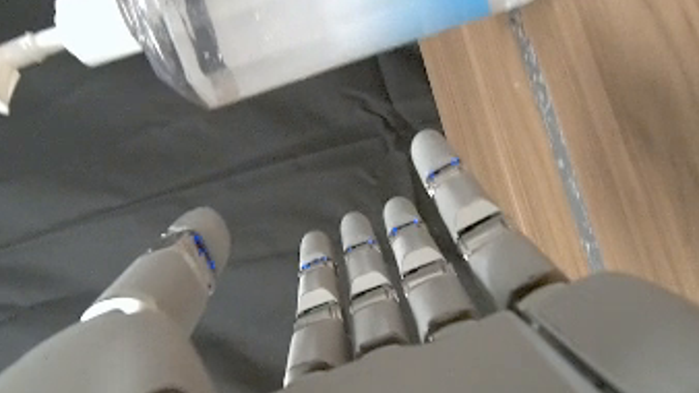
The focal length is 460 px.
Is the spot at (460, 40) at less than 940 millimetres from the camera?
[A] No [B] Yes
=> [B]
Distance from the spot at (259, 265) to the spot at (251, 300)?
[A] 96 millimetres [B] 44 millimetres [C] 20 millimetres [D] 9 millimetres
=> [B]
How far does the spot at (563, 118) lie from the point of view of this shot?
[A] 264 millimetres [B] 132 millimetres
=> [A]
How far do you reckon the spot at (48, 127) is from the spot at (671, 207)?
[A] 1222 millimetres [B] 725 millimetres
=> [B]
